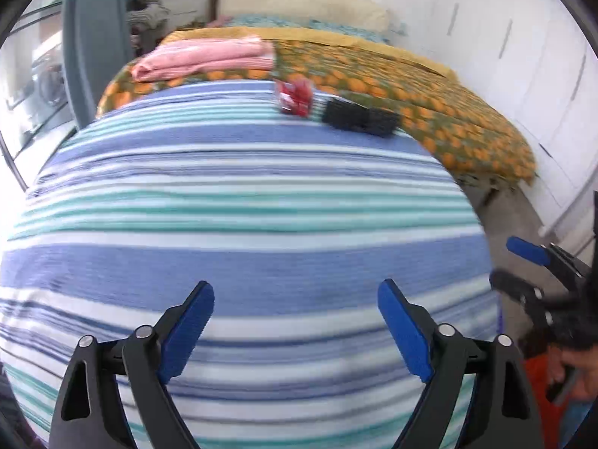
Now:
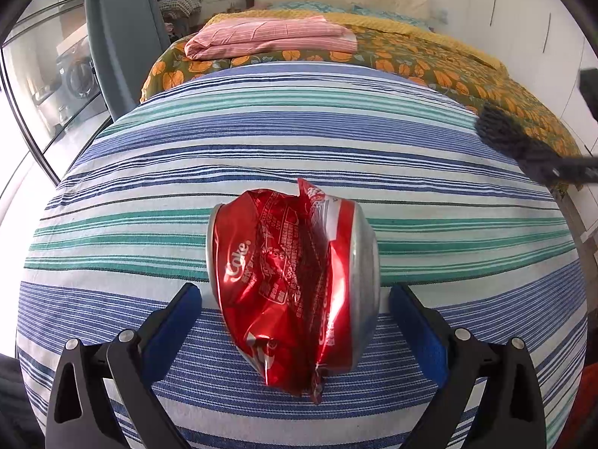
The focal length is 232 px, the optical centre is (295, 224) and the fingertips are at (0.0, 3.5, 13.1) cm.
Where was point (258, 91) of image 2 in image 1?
[175, 111]
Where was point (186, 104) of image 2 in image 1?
[124, 123]
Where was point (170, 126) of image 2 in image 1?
[110, 140]
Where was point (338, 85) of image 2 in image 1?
[237, 101]
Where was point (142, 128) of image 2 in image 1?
[91, 142]
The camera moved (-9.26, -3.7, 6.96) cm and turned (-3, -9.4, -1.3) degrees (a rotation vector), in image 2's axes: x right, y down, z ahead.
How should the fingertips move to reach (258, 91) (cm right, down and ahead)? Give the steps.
Match in image 1: (175, 111)
Lens distortion: too large to triangulate
Depth ≈ 25.5 cm
Right of the camera ≈ -4.7 cm
Down from the camera ≈ -16.8 cm
From the fingertips = (right, down, depth) − fingertips = (-4.7, -16.8, 25.5) − (0.0, 3.5, 13.1) = (-4.7, -20.3, 12.4) cm
Between the fingers? no
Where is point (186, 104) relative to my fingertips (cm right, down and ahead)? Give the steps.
Match in image 1: (124, 123)
Lens distortion: too large to triangulate
Depth ≈ 24.1 cm
Right of the camera ≈ -13.8 cm
Down from the camera ≈ -15.2 cm
From the fingertips = (right, down, depth) − fingertips = (-13.8, -15.2, 24.1) − (0.0, 3.5, 13.1) = (-13.8, -18.7, 11.0) cm
Between the fingers? no
